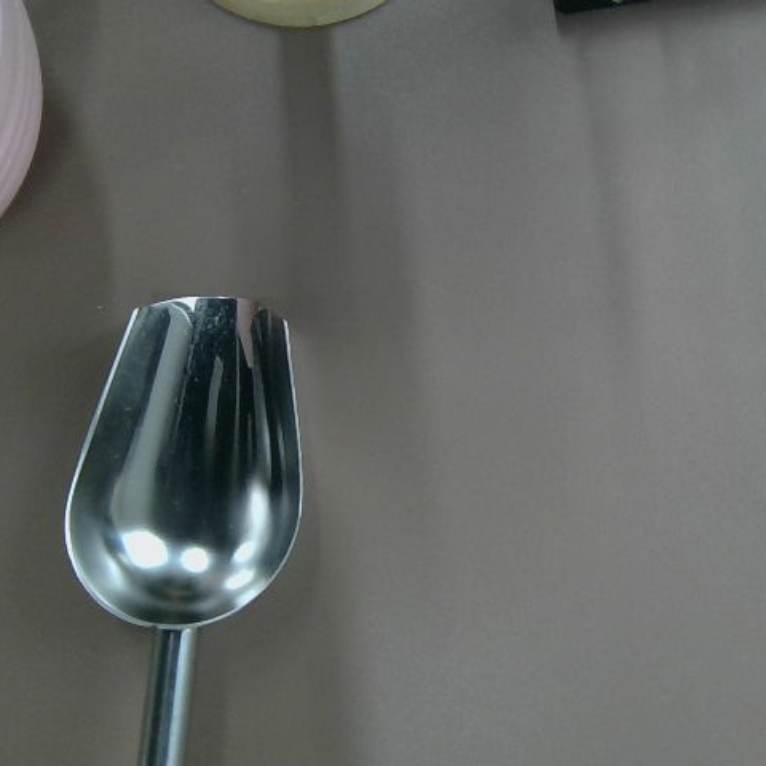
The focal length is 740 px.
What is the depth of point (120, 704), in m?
0.34
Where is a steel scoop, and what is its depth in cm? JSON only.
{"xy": [184, 495], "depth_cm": 31.3}
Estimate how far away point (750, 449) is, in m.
0.36
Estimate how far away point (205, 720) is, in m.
0.35
